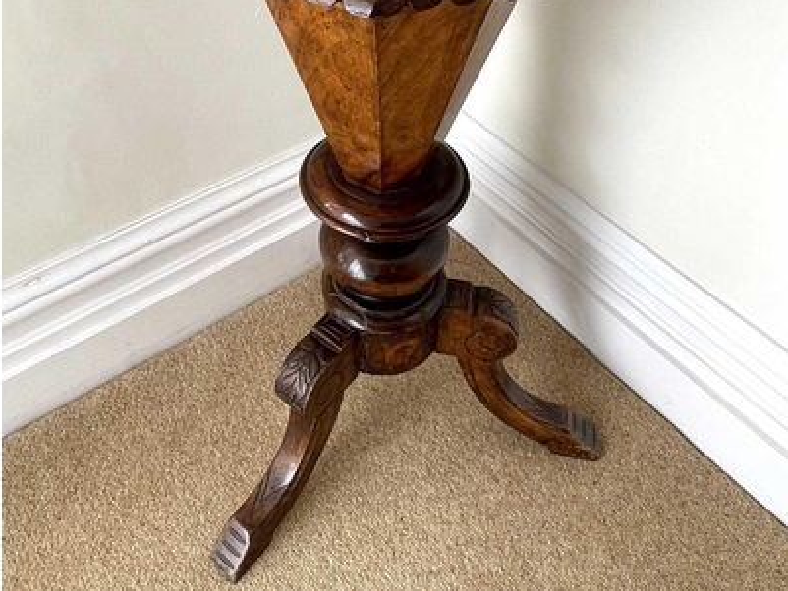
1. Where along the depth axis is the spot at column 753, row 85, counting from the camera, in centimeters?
126.2 centimeters
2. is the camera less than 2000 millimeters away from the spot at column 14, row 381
yes
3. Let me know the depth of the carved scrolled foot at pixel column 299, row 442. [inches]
51.5 inches
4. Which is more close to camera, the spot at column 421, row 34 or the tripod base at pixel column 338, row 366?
the spot at column 421, row 34
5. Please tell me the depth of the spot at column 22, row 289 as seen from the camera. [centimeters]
137.1 centimeters
